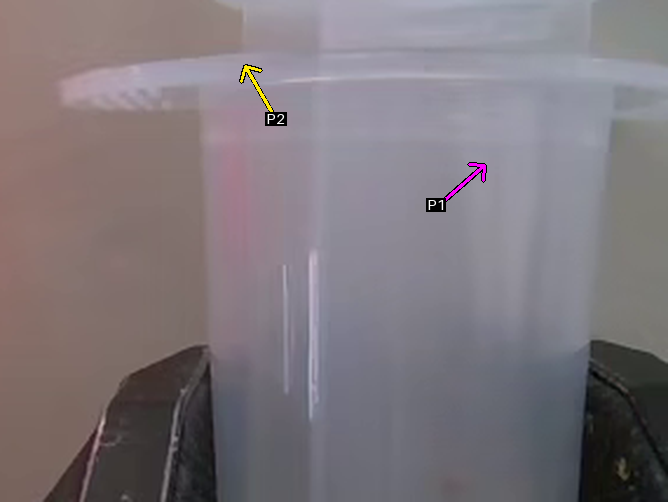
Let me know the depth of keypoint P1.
Roughly 3.0 inches.
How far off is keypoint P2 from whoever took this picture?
Keypoint P2 sits about 3.0 inches away.
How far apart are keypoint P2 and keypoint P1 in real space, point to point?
Somewhere around 0.8 inches.
